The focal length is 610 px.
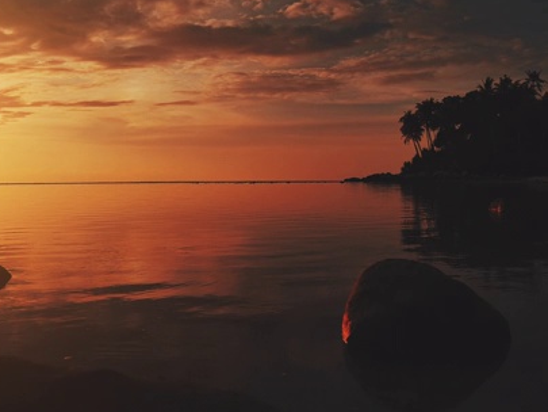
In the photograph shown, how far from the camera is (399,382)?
6.24 metres

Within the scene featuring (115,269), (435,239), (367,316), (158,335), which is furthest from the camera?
(435,239)

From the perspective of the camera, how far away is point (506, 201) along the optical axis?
134 ft

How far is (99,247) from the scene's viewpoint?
19.7 meters

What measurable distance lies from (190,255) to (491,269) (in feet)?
27.1

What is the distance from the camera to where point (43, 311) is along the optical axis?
10.2 meters

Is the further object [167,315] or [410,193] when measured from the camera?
[410,193]

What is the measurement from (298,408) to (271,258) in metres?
10.6

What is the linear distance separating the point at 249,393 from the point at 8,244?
17.3 meters

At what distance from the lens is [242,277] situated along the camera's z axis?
1332cm

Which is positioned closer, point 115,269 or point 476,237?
point 115,269

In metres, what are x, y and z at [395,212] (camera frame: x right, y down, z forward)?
(7.05, 0.35, 34.69)

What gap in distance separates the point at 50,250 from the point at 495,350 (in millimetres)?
15371

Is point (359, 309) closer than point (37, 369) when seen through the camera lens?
No

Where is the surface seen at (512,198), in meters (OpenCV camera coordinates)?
(17.82, -0.56, 44.45)

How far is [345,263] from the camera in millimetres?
14926

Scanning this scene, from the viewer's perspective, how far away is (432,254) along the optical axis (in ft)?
53.7

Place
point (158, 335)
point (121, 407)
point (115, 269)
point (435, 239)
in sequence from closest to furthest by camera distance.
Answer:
point (121, 407) < point (158, 335) < point (115, 269) < point (435, 239)

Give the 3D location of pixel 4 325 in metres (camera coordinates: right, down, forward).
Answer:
(-3.99, 1.78, 9.18)

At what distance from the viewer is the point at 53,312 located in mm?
10055

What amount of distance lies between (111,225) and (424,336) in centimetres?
2372

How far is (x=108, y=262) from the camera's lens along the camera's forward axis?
52.9 ft

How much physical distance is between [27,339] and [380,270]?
4841 mm
